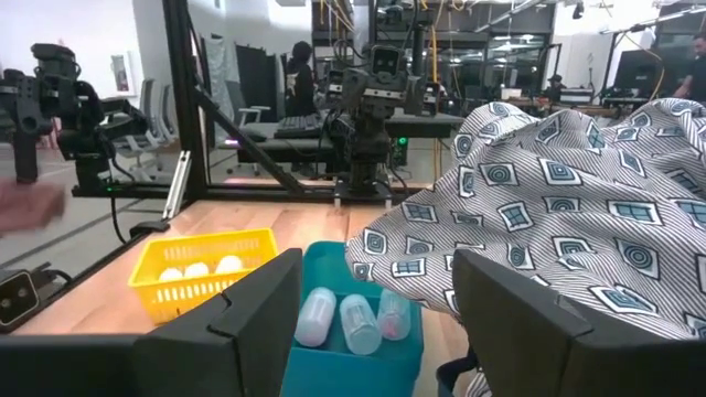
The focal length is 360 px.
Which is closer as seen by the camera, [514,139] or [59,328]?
[514,139]

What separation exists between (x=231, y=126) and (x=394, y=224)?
23.25 inches

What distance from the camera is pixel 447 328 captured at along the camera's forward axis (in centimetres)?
38.9

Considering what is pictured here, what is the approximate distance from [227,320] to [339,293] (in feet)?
1.255

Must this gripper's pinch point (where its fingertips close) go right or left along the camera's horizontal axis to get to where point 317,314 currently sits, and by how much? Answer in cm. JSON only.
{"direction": "left", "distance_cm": 4.3}

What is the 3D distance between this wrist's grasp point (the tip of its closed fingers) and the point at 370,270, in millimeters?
103

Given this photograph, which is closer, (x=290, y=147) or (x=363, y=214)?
(x=363, y=214)

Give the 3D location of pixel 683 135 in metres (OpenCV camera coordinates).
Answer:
(0.211, -0.043, 0.225)

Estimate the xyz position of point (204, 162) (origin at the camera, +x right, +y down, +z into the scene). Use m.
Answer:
(-0.311, -0.086, 0.766)

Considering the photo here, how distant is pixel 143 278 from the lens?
0.393 meters

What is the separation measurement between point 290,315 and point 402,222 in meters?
0.158

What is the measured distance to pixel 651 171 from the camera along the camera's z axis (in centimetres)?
21.6

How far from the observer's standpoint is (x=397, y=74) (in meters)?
0.599

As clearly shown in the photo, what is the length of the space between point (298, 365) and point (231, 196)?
57.6 cm

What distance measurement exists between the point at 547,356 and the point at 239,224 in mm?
637

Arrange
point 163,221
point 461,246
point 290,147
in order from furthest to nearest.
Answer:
point 290,147 > point 163,221 > point 461,246

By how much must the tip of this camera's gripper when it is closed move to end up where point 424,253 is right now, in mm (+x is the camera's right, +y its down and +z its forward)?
(32, 10, 95)

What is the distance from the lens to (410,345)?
35.0 cm

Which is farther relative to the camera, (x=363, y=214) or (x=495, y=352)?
(x=363, y=214)

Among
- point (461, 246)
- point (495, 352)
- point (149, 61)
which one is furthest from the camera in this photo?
point (149, 61)

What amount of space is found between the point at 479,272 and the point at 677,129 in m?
0.236

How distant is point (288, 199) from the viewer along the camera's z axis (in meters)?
0.777

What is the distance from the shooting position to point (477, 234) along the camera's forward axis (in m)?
0.217

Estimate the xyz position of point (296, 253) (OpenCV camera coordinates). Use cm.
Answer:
(-1.5, 1.4, 10.1)

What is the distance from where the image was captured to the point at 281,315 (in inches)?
3.18

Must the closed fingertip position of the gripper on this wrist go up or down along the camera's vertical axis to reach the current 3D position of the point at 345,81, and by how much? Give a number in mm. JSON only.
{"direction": "up", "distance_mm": 221}

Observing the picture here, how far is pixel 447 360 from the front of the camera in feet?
1.129
